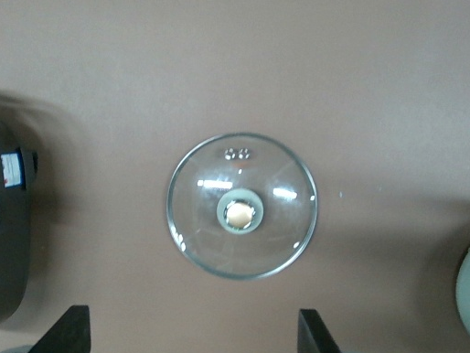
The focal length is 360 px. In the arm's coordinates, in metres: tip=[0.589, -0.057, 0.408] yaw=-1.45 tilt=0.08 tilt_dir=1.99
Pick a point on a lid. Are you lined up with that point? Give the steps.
Lid: pixel (243, 197)
Spot straight below the gripper: (228, 208)
Error right in the picture: about 0.023 m
Error up in the picture: about 0.015 m
Picture right, in the arm's axes = (cos(yaw), sin(yaw)) = (cos(-1.45), sin(-1.45)) = (0.121, -0.993)
Picture up, in the arm's axes = (-sin(yaw), cos(yaw)) = (0.993, 0.121)
Move = error right * picture right + error up * picture up = 0.023 * (0.121, -0.993) + 0.015 * (0.993, 0.121) = (0.018, -0.021) m
Goal = tip + move = (0.589, -0.057) + (0.018, -0.021) = (0.607, -0.078) m
Length of the move = sqrt(0.018^2 + (-0.021)^2) = 0.028 m
Lined up (within 0.02 m)? 0.028 >= 0.02, so no
